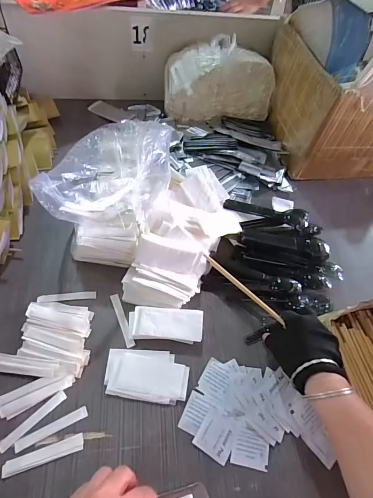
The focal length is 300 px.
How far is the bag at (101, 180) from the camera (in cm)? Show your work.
Edge pixels: (30, 181), (169, 181)
Physical size ≈ 22.9 cm
Size in the image = 169 − 30 = 139 px
Depth = focal length × physical size / size in the image = 300 × 22.9 / 139 = 49.4 cm
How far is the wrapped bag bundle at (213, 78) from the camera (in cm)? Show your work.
Edge pixels: (164, 78), (275, 79)
Physical size ≈ 26.8 cm
Size in the image = √((275 − 164)² + (79 − 78)²) = 111 px
Depth = focal length × physical size / size in the image = 300 × 26.8 / 111 = 72.4 cm
